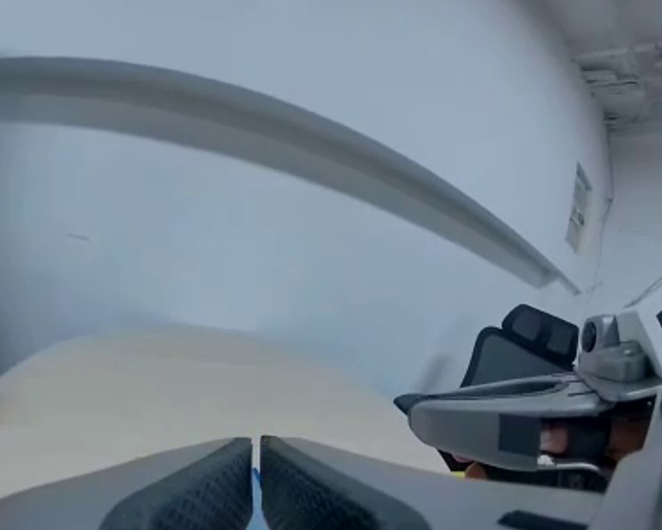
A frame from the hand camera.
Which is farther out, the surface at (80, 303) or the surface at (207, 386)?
surface at (80, 303)

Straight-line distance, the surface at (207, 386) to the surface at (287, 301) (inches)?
20.6

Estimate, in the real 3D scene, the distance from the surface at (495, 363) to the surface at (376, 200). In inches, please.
40.1

